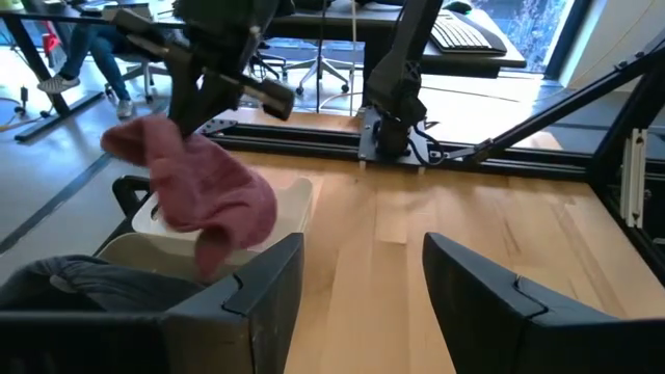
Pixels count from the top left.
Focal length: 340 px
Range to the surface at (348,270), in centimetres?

Approximately 44 centimetres

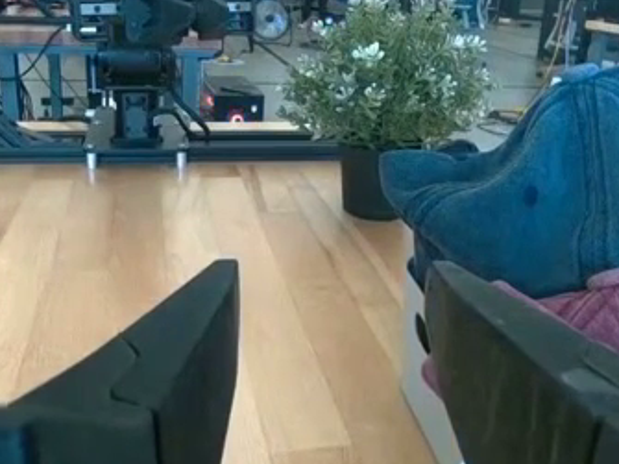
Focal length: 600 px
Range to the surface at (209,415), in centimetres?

Approximately 8 centimetres

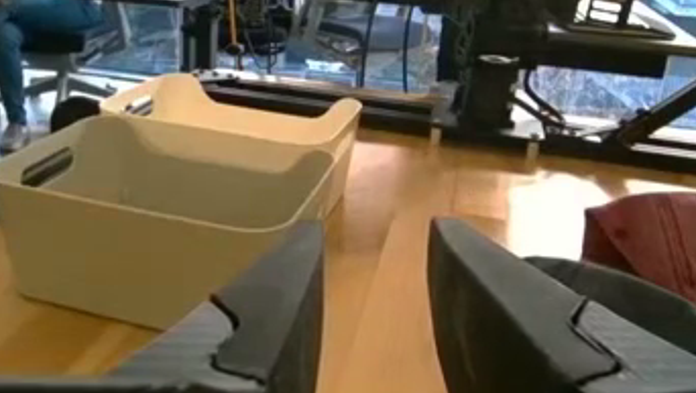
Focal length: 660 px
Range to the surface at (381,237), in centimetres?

Approximately 54 centimetres

